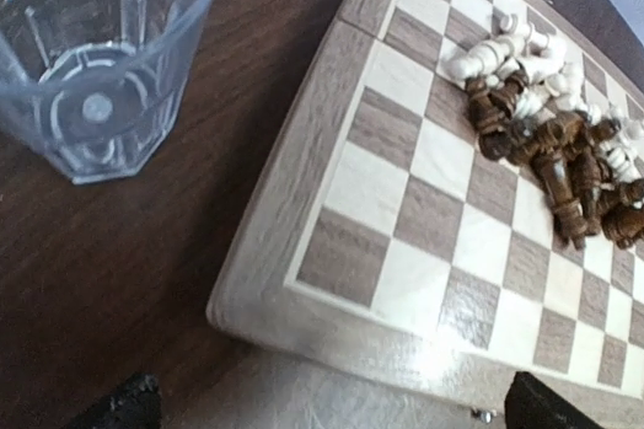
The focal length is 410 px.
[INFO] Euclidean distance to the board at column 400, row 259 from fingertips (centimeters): 7
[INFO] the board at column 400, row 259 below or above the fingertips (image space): above
